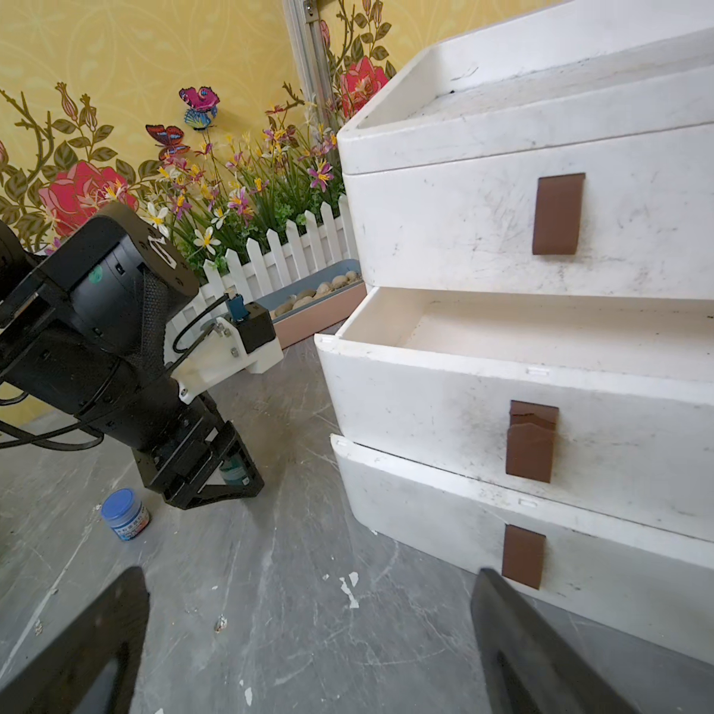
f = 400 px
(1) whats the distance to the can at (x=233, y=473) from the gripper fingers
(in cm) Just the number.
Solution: 27.6
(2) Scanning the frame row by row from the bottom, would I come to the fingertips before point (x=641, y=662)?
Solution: no
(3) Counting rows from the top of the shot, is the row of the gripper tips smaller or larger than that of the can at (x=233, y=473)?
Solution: larger
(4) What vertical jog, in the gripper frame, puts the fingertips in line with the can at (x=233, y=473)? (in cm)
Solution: down by 15.9
